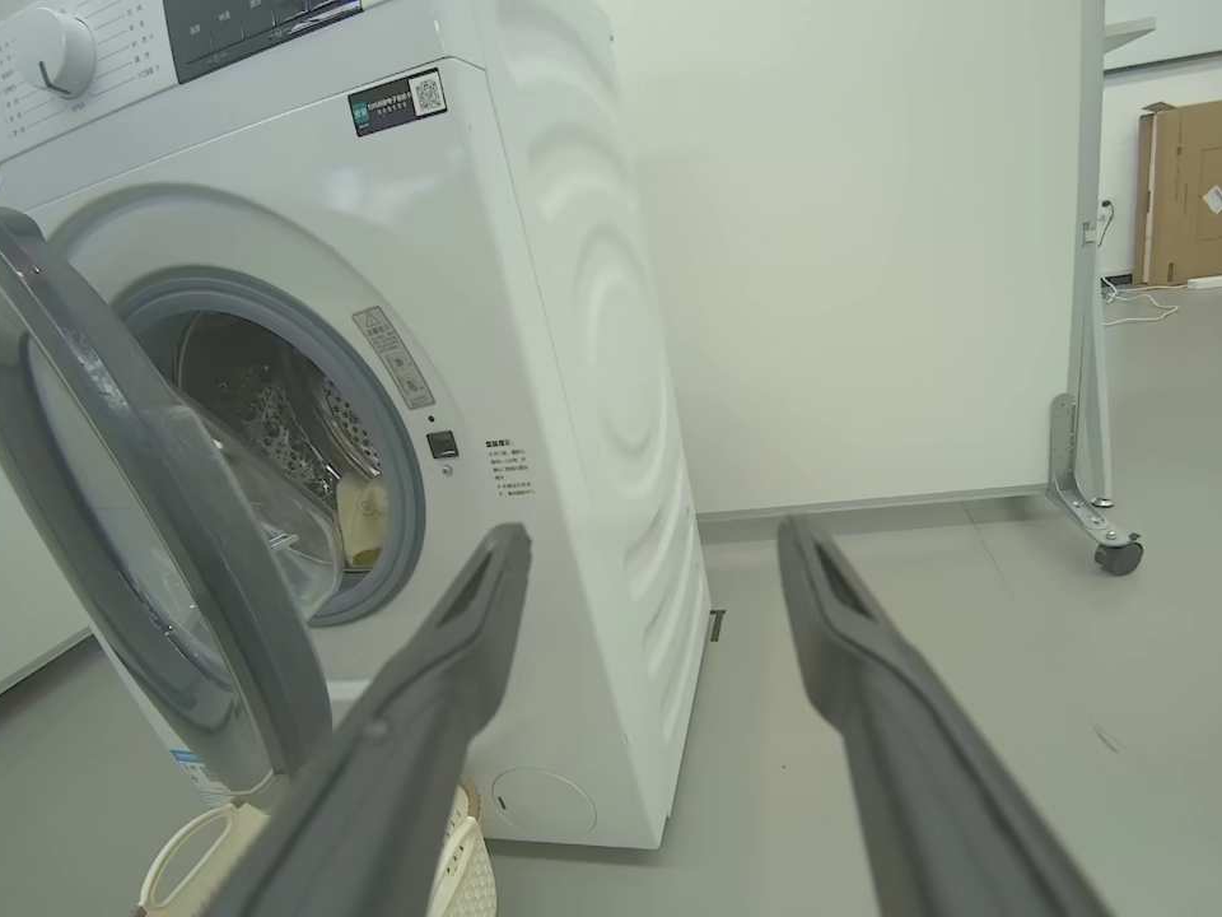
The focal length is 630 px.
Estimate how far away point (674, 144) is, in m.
0.965
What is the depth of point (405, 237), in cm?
41.5
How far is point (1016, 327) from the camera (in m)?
0.981
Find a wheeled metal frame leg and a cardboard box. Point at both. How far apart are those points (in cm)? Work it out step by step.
Wheeled metal frame leg: at (1119, 552), depth ≈ 89.9 cm
Cardboard box: at (1203, 142), depth ≈ 240.4 cm
Difference in the image plane ≈ 204.1 cm
Depth difference = 240.4 - 89.9 = 150.5 cm
Distance = √(difference in the image plane² + depth difference²) = √(204.1² + 150.5²) = 253.6 cm
